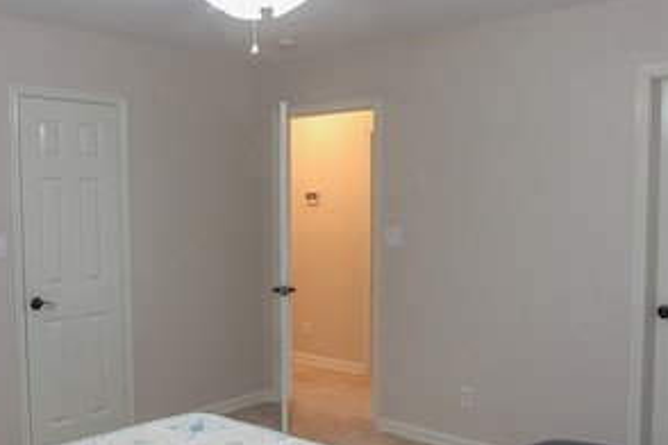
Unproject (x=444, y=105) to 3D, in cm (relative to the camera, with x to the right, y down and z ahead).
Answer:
(61, -65, 417)

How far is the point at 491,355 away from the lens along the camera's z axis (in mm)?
4038

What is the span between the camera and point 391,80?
4.38 metres

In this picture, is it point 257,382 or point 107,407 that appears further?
point 257,382

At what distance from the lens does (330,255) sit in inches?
246

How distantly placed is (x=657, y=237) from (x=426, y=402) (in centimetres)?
159

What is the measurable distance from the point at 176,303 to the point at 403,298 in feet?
4.69

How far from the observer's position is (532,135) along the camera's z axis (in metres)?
3.88

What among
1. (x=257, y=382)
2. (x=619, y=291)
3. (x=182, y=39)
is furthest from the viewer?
(x=257, y=382)

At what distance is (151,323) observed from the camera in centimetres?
440

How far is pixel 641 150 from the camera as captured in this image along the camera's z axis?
3.54 metres

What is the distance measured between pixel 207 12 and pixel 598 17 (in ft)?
6.24

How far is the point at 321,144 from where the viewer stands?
20.5ft

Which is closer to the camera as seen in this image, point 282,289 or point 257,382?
point 282,289

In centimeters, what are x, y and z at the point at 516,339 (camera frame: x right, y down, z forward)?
(98, 64, 395)

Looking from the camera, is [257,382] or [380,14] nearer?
[380,14]

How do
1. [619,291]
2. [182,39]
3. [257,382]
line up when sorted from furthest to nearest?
[257,382], [182,39], [619,291]

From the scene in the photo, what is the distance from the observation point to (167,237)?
4.50 meters

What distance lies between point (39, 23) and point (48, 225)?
106 cm

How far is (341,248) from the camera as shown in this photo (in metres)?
6.19

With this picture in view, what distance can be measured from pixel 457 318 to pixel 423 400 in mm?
560

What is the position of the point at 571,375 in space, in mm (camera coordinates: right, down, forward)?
(1208, 792, 3763)

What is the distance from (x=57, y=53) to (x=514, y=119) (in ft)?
8.05
